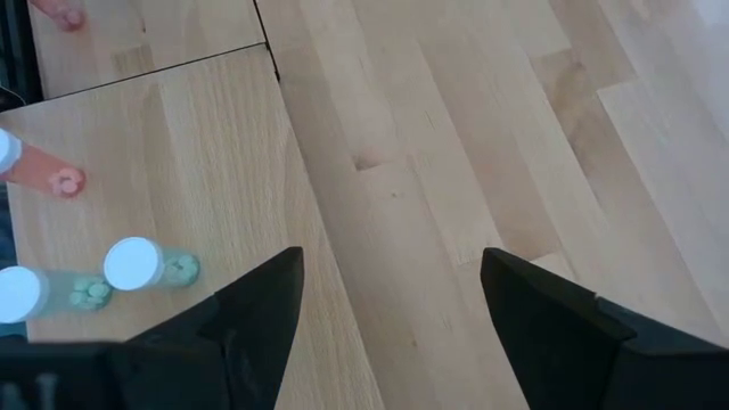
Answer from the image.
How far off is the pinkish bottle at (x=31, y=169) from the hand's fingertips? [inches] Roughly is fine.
9 in
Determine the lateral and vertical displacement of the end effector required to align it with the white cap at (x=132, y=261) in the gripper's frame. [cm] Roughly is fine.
left by 13 cm / down by 4 cm
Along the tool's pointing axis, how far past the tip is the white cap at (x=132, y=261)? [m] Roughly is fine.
0.07 m
